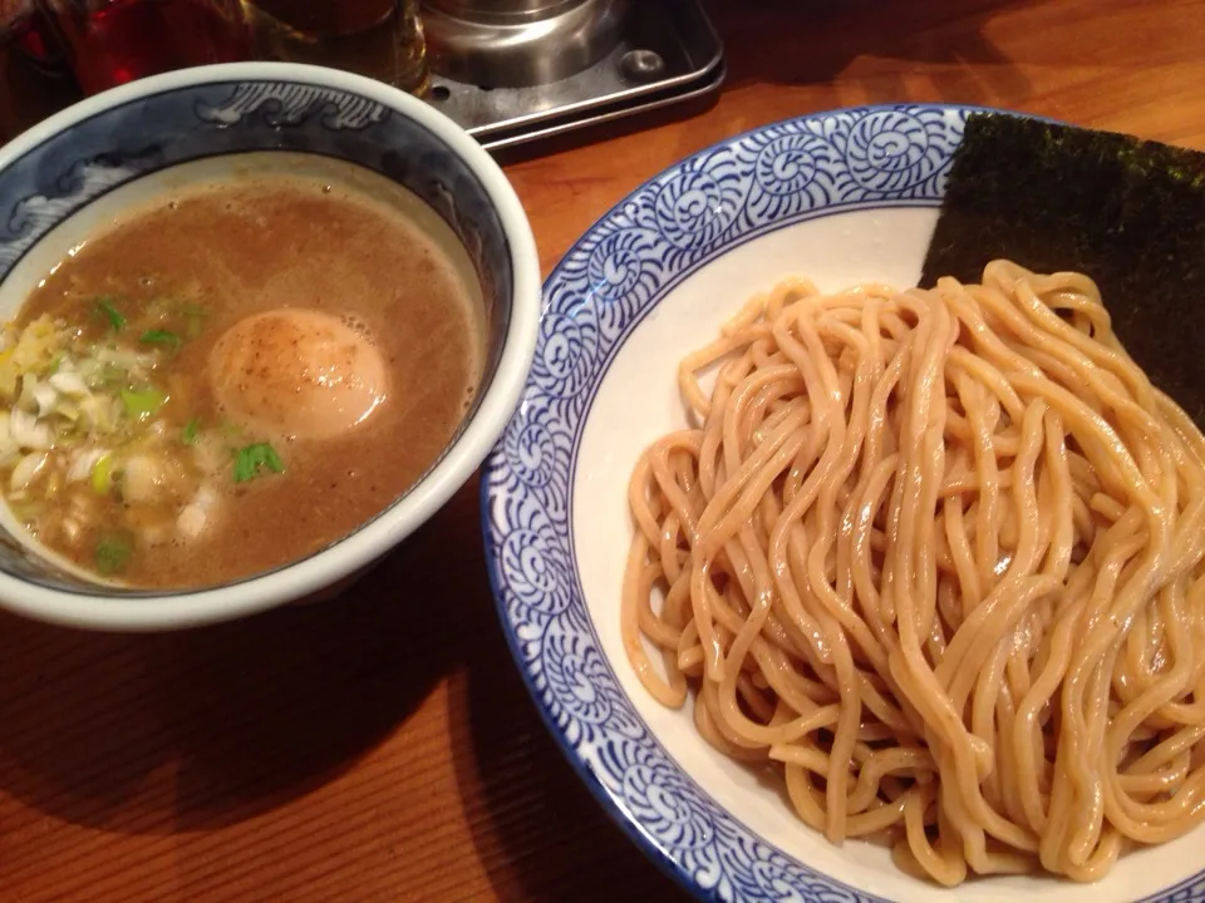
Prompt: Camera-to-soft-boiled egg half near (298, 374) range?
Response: ~349 mm

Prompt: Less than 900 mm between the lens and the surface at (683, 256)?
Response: yes

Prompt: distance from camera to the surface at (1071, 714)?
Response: ~343 mm

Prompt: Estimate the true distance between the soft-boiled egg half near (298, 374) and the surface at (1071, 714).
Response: ~217 mm

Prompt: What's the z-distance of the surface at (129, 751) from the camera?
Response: ~360 mm

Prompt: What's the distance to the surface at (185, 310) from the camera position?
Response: ~370 mm

